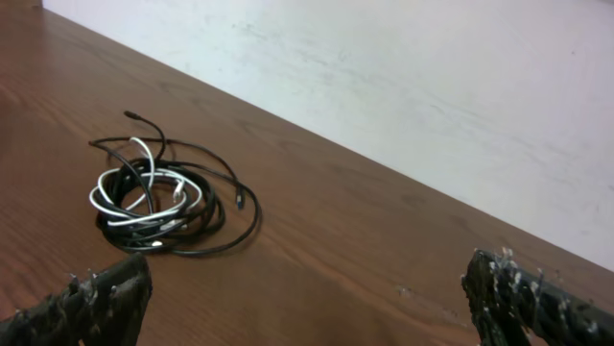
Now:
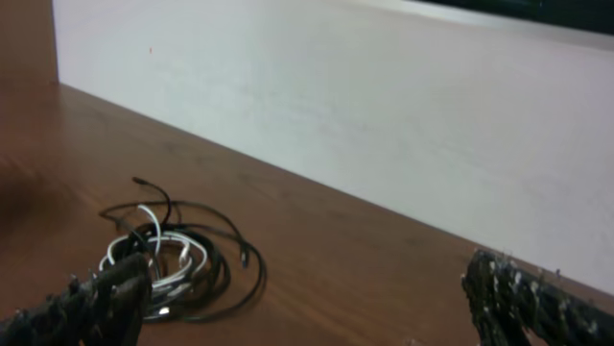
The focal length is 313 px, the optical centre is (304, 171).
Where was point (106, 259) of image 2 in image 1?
[96, 189]
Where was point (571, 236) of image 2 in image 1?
[567, 206]
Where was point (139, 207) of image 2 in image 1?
[132, 139]
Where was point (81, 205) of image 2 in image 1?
[69, 134]
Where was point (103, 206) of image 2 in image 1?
[93, 137]
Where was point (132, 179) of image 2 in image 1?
[125, 113]
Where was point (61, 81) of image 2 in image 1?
[45, 6]
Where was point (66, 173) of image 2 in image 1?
[53, 101]
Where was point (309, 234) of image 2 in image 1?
[307, 183]
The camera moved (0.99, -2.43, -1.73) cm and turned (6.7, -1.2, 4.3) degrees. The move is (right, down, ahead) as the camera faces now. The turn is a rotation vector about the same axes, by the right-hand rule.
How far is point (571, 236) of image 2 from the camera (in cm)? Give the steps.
Match in image 1: (567, 206)
Lens distortion: small
Corrected for the turn = (567, 206) rotated by (-6.7, 1.2, -4.3) degrees = (586, 224)
Parallax in x = 586 - 571 = 15 px
Pixels from centre = 586 - 304 = 282 px
Depth = (focal length * move right - pixels from centre * move ahead) / parallax = (313 * 0.99 - 282 * (-1.73)) / 15 = (309.87 - (-487.86)) / 15 = 797.73 / 15 = 53.2 cm
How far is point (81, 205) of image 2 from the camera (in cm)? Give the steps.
Match in image 1: (69, 134)
Lens distortion: small
Corrected for the turn = (69, 134) rotated by (-6.7, 1.2, -4.3) degrees = (79, 188)
Parallax in y = 188 - 205 = -17 px
Pixels from centre = 188 - 171 = 17 px
Depth = (focal length * move down - pixels from centre * move ahead) / parallax = (313 * (-2.43) - 17 * (-1.73)) / (-17) = (-760.59 - (-29.41)) / (-17) = -731.18 / (-17) = 43.0 cm
